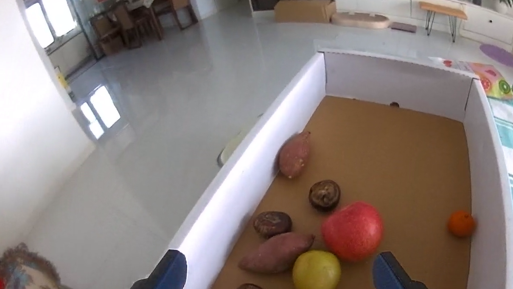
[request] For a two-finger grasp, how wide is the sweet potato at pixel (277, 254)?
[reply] 0.040 meters
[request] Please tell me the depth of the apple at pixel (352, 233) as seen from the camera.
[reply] 0.252 meters
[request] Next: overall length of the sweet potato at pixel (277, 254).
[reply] 0.074 meters
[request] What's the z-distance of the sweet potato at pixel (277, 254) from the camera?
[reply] 0.273 meters
